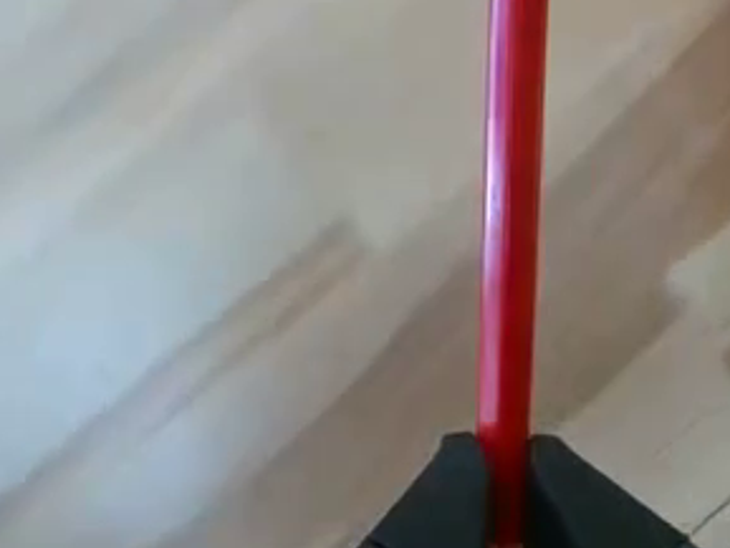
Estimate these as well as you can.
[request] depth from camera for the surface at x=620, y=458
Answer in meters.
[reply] Roughly 0.180 m from the viewpoint.
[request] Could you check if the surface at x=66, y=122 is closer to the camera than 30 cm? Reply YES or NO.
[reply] YES
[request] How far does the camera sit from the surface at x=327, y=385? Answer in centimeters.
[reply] About 18.6 cm from the camera.
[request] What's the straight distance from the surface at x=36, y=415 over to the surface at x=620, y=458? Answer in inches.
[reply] Straight line: 5.2 in.
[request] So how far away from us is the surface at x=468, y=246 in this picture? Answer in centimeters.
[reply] The depth is 18.4 cm.
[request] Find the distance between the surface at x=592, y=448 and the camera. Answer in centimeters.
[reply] About 18.0 cm.
